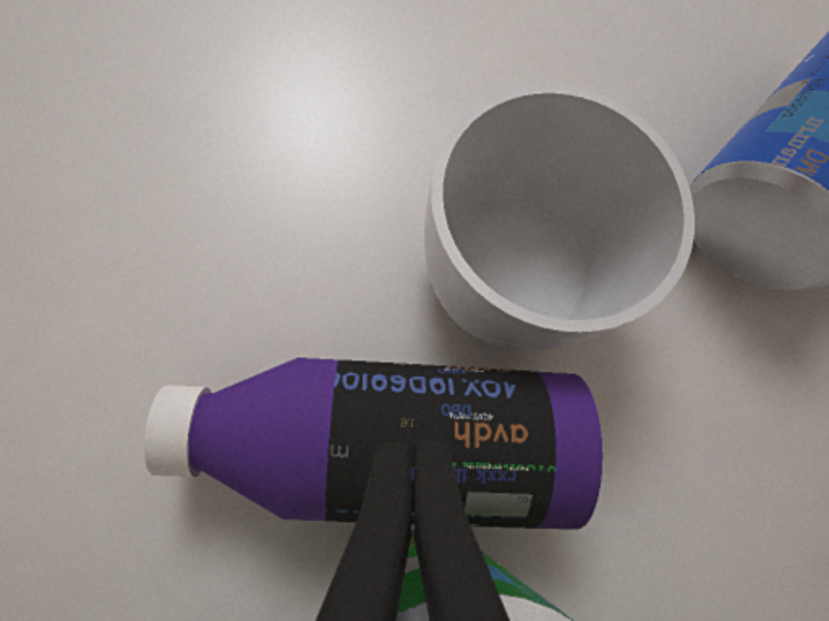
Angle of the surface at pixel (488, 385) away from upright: 46 degrees
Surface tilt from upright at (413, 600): 1 degree
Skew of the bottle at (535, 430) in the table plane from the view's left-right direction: 2 degrees
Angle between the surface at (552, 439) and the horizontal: 4 degrees
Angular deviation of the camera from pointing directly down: 16 degrees
